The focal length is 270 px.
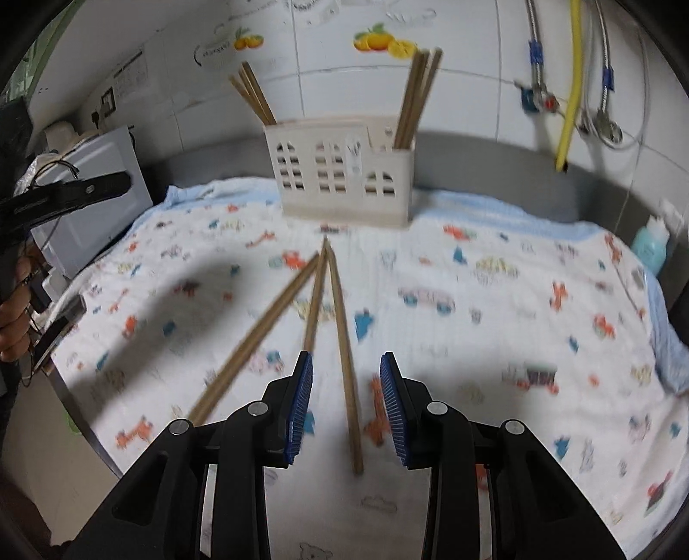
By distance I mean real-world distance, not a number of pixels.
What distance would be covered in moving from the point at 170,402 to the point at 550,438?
12.18 inches

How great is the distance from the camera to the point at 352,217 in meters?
0.346

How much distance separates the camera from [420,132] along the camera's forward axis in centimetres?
35.0

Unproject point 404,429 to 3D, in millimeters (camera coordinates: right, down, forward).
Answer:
(18, 41, 71)

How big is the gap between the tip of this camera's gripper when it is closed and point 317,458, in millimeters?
78

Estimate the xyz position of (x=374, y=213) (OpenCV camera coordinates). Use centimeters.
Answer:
(4.0, -10.3, 33.1)

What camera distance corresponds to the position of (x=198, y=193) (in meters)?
0.501

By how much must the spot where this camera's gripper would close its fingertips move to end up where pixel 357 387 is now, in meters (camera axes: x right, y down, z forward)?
(0.009, 0.034, 0.058)

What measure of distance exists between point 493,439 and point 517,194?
440mm

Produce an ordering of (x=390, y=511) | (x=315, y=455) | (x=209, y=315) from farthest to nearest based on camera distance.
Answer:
(x=209, y=315)
(x=315, y=455)
(x=390, y=511)

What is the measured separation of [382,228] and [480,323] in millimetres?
181

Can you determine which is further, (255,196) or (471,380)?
(255,196)

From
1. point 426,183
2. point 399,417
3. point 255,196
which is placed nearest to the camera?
point 399,417

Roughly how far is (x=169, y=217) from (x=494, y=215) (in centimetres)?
62.7

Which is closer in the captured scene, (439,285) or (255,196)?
(439,285)

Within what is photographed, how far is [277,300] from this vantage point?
10.05 inches

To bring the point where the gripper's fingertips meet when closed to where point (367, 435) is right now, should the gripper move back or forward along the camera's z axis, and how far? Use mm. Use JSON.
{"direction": "forward", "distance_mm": 31}

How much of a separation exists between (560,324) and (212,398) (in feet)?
1.081

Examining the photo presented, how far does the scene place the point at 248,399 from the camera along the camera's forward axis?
0.184m

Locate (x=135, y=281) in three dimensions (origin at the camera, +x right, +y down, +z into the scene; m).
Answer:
(-0.318, -0.018, 0.312)

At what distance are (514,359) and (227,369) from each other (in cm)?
24.2

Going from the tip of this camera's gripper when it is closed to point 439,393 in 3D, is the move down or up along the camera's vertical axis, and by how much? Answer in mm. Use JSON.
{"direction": "down", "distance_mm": 38}

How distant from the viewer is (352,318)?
0.772 feet

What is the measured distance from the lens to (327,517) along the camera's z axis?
0.120 m

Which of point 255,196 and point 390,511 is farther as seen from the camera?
point 255,196

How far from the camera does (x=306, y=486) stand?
135mm

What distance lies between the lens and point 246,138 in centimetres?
42.9
